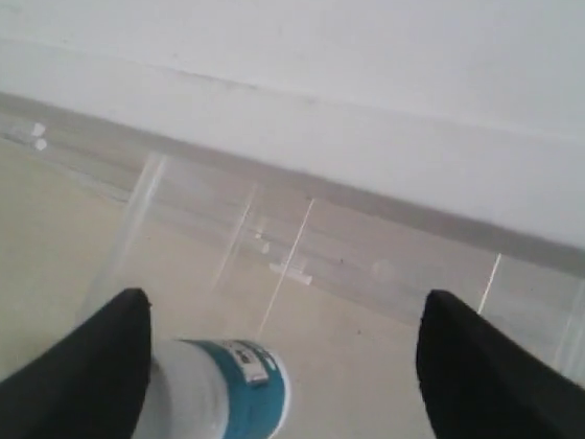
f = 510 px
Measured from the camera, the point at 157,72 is 0.14 m away.
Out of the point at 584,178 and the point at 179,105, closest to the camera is the point at 584,178.
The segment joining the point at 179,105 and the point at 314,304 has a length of 0.24 m.
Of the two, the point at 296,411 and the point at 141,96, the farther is the point at 296,411.
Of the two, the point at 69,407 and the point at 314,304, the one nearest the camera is the point at 69,407.
